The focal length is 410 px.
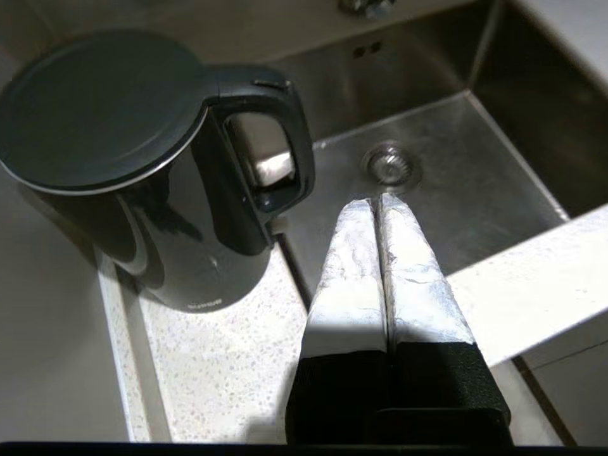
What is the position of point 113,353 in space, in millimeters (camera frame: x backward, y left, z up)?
(-388, 173, -115)

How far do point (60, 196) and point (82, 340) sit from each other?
15.5 centimetres

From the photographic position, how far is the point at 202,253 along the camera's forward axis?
0.343m

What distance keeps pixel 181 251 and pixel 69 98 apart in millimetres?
126

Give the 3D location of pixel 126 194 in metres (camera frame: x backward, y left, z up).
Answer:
(-0.262, 0.108, 0.020)

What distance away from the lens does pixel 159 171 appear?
0.851 feet

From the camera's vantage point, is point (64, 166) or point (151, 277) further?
point (151, 277)

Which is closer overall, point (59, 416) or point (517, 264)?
point (59, 416)

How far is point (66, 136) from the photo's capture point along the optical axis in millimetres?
267

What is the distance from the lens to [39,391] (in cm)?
28.2

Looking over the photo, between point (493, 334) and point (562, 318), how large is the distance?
0.253 feet

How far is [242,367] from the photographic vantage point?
41.8 centimetres

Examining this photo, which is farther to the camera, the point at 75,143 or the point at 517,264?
the point at 517,264

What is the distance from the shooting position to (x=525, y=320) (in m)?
0.411

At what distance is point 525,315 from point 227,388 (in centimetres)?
31.6

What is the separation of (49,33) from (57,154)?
0.359 meters

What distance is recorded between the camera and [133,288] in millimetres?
449

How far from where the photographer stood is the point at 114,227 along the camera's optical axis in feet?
0.942

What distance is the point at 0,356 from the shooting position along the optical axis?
264 mm

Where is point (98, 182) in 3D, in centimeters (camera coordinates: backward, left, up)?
(-25.1, 11.9, 2.6)

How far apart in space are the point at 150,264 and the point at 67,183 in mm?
100
